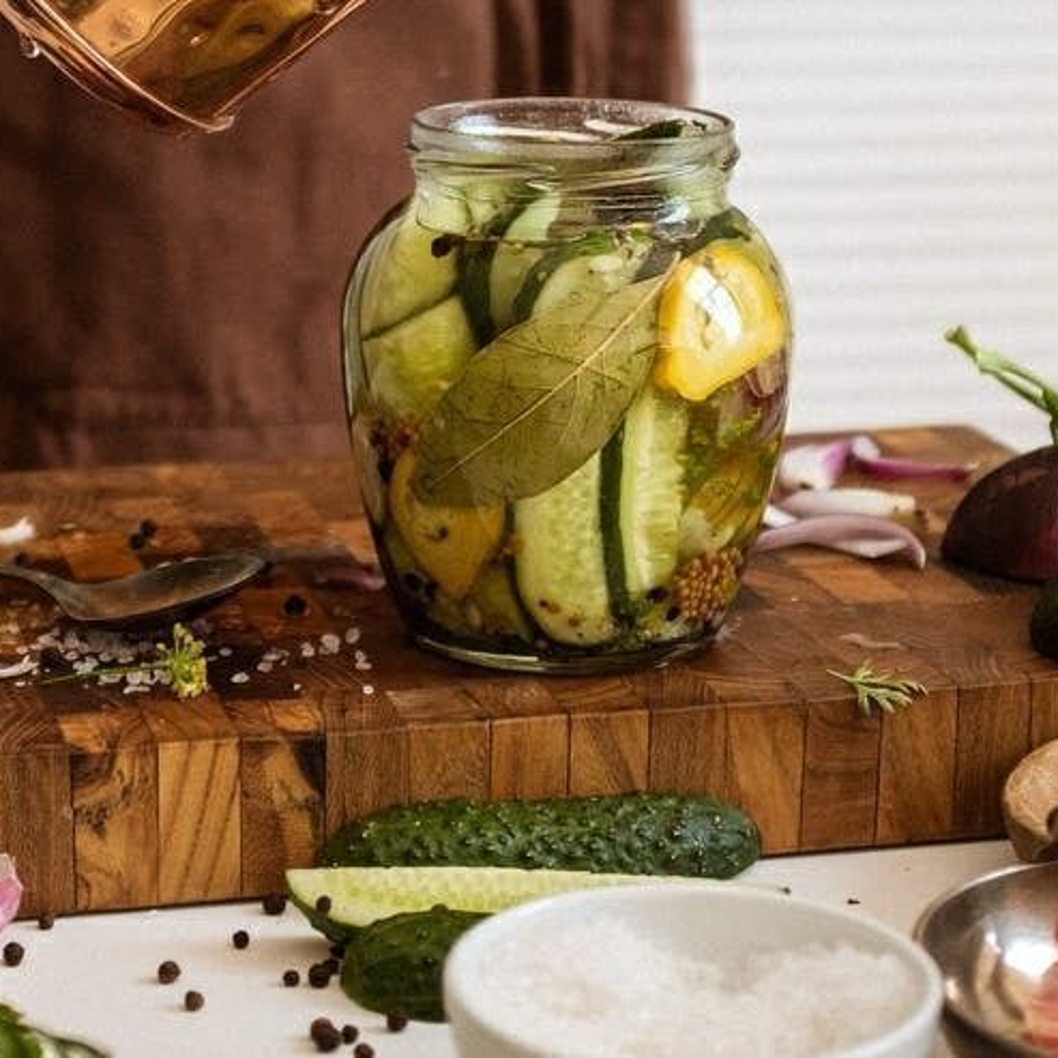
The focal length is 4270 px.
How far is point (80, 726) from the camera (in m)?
1.153
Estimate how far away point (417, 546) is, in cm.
119.5
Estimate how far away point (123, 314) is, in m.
1.645
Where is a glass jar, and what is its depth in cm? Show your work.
Pixel: (563, 380)
Edges: (559, 670), (574, 97)
Apparent size = sqrt((574 - 559)^2 + (670 - 97)^2) = 573 px
Actual size: about 15.9 cm
Distance from the camera = focal length * actual size / apparent size = 4270 * 15.9 / 573 = 118.5 cm
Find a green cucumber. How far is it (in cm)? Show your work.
Pixel: (554, 835)
Edges: (329, 842), (754, 835)
Apparent size = sqrt((754 - 329)^2 + (842 - 835)^2) = 425 px
Actual size: about 11.3 cm
Distance from the camera = focal length * actual size / apparent size = 4270 * 11.3 / 425 = 113.5 cm
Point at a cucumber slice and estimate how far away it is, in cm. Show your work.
Pixel: (432, 887)
Edges: (295, 898), (719, 883)
Apparent size = sqrt((719 - 295)^2 + (898 - 883)^2) = 424 px
Actual size: about 11.0 cm
Distance from the camera = focal length * actual size / apparent size = 4270 * 11.0 / 424 = 110.8 cm
